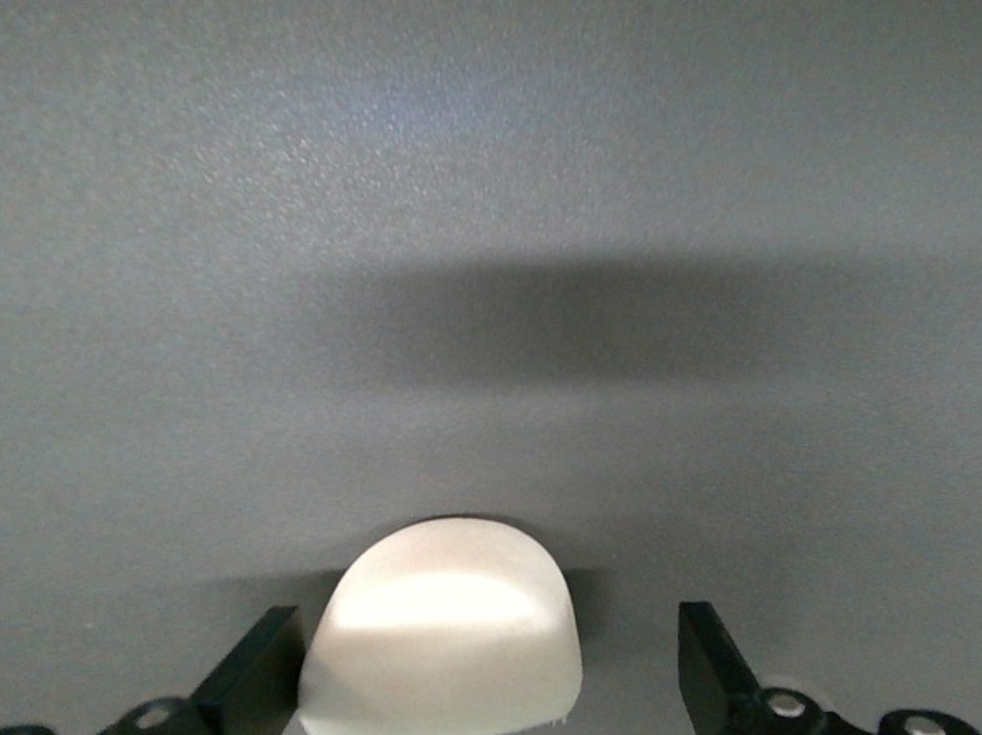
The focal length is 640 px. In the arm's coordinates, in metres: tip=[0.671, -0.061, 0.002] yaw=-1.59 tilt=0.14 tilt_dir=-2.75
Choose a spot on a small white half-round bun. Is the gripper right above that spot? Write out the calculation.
Small white half-round bun: pixel (442, 641)
Spot straight below the gripper: (493, 645)
Offset right in the image ~ -0.010 m
Offset up in the image ~ 0.018 m
Image right, in the arm's axes = (cos(yaw), sin(yaw)) = (cos(-1.59), sin(-1.59)) = (-0.019, -1.000)
Image up, in the arm's axes = (-sin(yaw), cos(yaw)) = (1.000, -0.019)
Move = offset right * image right + offset up * image up = -0.010 * (-0.019, -1.000) + 0.018 * (1.000, -0.019) = (0.018, 0.010) m
Target = tip + move = (0.671, -0.061) + (0.018, 0.010) = (0.689, -0.051) m
Distance to move = sqrt(0.018**2 + 0.010**2) = 0.021 m
Lined up (within 0.02 m)? 0.021 >= 0.02, so no
